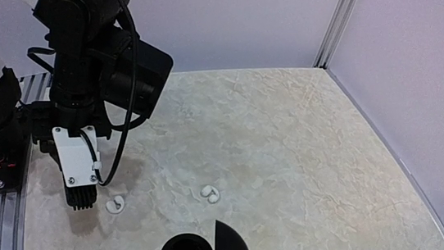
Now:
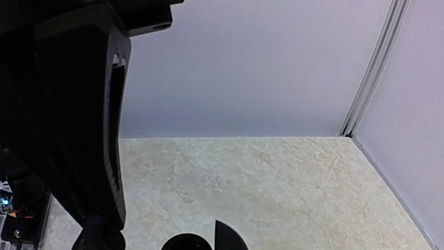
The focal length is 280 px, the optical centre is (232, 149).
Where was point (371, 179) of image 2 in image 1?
[345, 108]
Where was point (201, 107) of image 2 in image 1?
[171, 44]
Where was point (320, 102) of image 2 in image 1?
[292, 34]
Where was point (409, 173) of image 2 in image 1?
[383, 103]
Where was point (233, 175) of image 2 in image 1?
[205, 105]
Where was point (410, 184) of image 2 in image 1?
[385, 113]
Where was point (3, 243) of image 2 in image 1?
out of view
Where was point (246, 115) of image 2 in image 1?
[217, 49]
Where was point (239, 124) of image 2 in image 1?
[211, 58]
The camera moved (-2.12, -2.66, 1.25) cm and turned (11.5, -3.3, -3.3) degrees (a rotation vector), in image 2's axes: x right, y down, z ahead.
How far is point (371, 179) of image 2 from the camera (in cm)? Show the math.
In image 1: (345, 108)
Lens distortion: too large to triangulate
Estimated depth: about 60.4 cm
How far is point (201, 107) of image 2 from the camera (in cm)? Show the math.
In image 1: (171, 44)
Lens distortion: too large to triangulate
Estimated depth: about 63.3 cm
